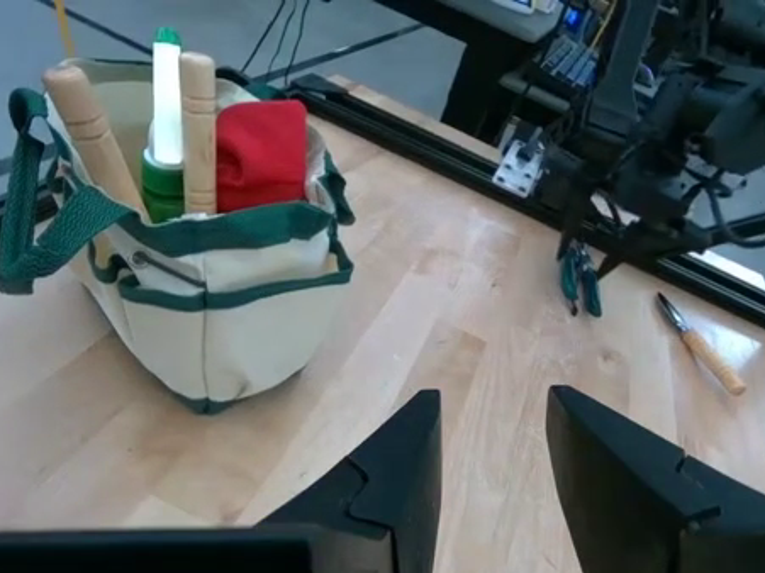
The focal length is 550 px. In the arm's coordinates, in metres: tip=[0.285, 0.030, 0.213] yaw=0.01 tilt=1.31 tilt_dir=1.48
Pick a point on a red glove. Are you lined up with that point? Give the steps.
Red glove: pixel (256, 153)
Going straight down, the gripper lands: below the picture
Offset right in the picture: about -0.095 m
Offset up in the picture: about 0.222 m
Picture right, in the arm's axes = (cos(yaw), sin(yaw)) = (cos(0.01), sin(0.01)) = (1.000, 0.010)
Picture up, in the arm's axes = (-sin(yaw), cos(yaw)) = (-0.010, 1.000)
Move = offset right * picture right + offset up * picture up = -0.095 * (1.000, 0.010) + 0.222 * (-0.010, 1.000) = (-0.097, 0.221) m
New position = tip + move = (0.285, 0.030) + (-0.097, 0.221) = (0.188, 0.251) m
Distance to move = sqrt((-0.097)^2 + 0.221^2) = 0.241 m
Lined up (within 0.02 m)? 0.241 >= 0.02, so no
